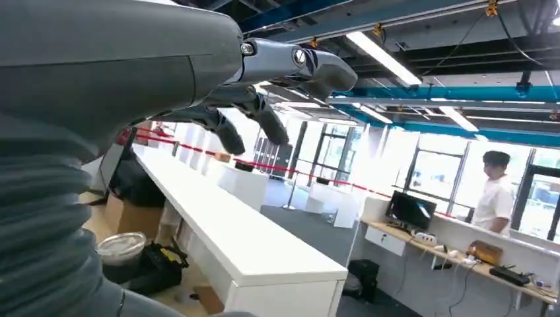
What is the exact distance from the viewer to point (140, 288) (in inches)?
25.77
